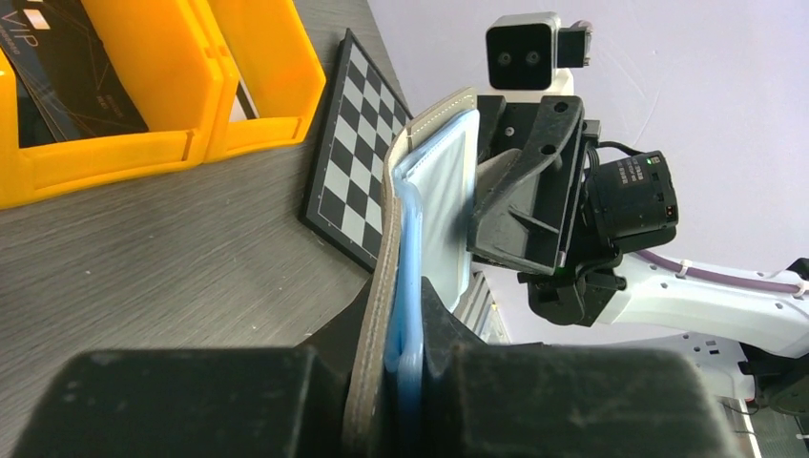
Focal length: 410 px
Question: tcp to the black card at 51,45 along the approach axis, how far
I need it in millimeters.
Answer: 157 millimeters

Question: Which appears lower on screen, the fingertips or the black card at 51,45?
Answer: The fingertips

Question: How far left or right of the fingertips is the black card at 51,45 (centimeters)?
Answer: Left 20.5 centimeters

